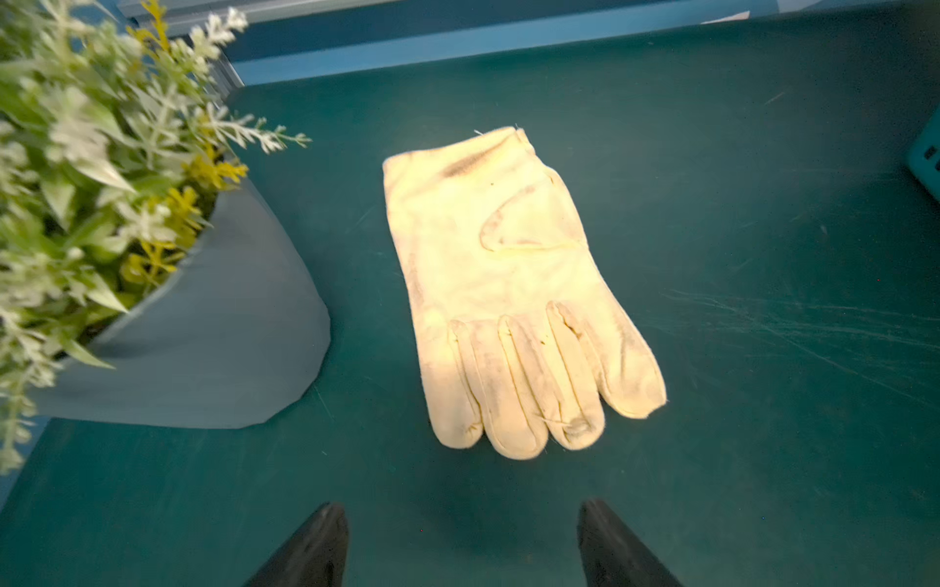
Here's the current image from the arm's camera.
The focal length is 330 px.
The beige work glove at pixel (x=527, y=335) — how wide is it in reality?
Approx. 0.127 metres
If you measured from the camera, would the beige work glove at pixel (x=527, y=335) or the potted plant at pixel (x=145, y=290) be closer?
The potted plant
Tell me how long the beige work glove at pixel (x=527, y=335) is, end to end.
Approx. 0.235 metres
